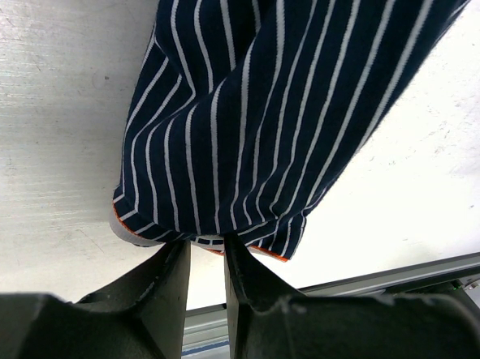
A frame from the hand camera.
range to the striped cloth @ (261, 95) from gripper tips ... 82 millimeters
